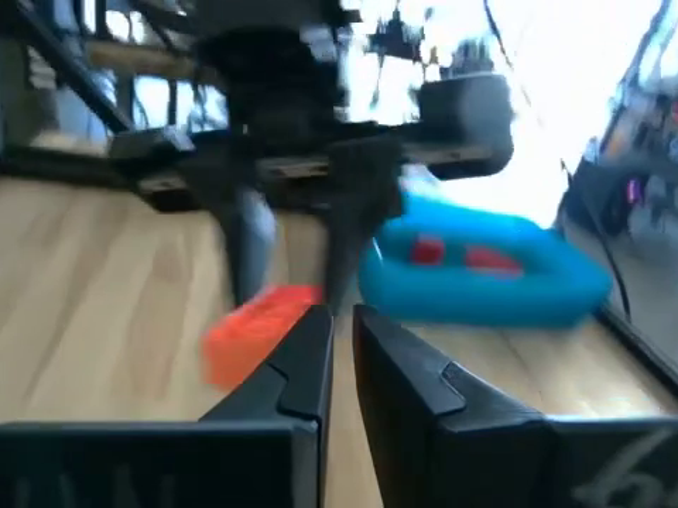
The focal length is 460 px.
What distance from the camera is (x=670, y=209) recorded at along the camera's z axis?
10.259 feet

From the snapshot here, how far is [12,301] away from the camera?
36.0 cm

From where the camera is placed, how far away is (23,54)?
0.523 metres

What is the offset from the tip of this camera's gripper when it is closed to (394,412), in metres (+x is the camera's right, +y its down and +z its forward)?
(0.006, 0.009, -0.031)

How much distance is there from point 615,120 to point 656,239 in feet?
3.244

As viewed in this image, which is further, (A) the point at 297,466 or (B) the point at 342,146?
(B) the point at 342,146

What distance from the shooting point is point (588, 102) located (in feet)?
12.288

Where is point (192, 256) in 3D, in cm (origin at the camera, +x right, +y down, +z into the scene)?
(-15.6, 0.2, 48.0)

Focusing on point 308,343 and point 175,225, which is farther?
point 175,225

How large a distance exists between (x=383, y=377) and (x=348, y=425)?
0.875ft

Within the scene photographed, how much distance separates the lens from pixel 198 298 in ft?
1.377

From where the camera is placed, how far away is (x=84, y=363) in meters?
0.323

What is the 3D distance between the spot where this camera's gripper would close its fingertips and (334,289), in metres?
0.073

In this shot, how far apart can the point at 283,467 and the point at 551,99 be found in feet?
14.745

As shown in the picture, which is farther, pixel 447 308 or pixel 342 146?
pixel 447 308

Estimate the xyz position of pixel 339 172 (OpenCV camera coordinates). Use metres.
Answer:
(0.000, -0.033, 0.189)

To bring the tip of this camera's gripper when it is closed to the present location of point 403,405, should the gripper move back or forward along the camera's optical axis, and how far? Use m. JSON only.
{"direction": "back", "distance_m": 0.035}

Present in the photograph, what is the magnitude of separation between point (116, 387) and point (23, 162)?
388 millimetres

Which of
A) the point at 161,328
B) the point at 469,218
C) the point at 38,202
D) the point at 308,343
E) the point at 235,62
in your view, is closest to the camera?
the point at 308,343

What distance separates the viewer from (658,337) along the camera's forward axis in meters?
2.194

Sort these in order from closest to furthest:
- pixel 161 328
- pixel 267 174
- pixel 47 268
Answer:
pixel 267 174
pixel 161 328
pixel 47 268

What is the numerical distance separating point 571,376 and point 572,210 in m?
3.225

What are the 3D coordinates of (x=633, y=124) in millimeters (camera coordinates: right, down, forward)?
(2098, -923, 3404)

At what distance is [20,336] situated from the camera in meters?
0.330

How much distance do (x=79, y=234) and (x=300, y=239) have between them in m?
0.245

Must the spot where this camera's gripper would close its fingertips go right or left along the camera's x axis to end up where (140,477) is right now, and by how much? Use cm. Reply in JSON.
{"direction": "left", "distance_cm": 1.9}

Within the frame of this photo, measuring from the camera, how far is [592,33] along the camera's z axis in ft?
11.992
